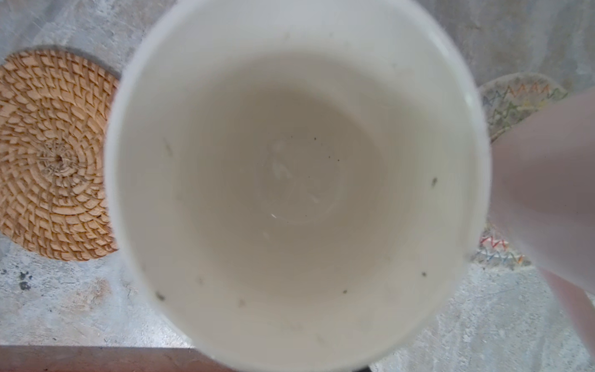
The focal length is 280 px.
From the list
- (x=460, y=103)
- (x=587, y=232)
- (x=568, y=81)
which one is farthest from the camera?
(x=568, y=81)

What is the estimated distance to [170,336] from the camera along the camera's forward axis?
179mm

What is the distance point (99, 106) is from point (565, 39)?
267mm

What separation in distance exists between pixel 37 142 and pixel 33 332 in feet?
0.370

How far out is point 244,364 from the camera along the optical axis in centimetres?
6.3

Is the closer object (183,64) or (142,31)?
(183,64)

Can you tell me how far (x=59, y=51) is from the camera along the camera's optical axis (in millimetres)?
170

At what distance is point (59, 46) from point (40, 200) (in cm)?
8.2

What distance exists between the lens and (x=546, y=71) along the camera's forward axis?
6.53 inches

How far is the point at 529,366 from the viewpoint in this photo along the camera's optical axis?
0.178 metres

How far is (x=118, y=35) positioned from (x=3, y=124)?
0.080 m

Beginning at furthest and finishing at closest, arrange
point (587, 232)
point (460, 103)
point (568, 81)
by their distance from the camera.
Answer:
point (568, 81)
point (587, 232)
point (460, 103)

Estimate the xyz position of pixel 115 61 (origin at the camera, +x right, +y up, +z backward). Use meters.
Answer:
(-0.103, 0.065, -0.171)

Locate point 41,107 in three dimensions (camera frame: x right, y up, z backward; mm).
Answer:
(-143, 40, -169)

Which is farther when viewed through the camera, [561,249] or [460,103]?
[561,249]

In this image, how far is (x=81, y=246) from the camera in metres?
0.172

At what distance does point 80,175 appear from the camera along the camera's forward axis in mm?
171

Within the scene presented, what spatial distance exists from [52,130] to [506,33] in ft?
0.866

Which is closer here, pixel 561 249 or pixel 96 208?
pixel 561 249

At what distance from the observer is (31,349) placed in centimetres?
18.2

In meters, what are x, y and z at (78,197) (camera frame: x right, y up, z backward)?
(-0.128, -0.007, -0.171)

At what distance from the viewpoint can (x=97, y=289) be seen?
17.8cm

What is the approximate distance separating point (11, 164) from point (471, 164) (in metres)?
0.232
